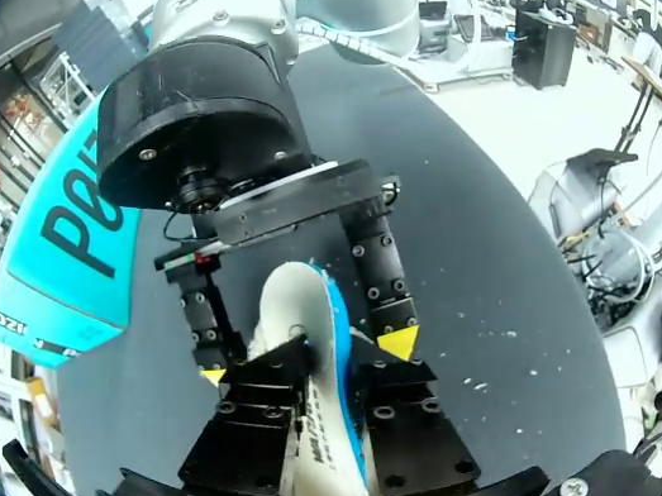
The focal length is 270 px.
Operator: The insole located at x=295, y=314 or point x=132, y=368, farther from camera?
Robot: Probably point x=132, y=368.
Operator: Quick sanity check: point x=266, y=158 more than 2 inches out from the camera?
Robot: yes
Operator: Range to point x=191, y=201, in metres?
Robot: The camera is 0.079 metres from point x=191, y=201.
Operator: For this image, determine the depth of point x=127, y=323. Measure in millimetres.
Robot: 214 millimetres from the camera.
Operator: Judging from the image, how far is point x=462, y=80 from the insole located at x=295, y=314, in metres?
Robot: Somewhere around 1.874 metres.
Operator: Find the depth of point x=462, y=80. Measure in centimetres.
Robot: About 133.8 centimetres.
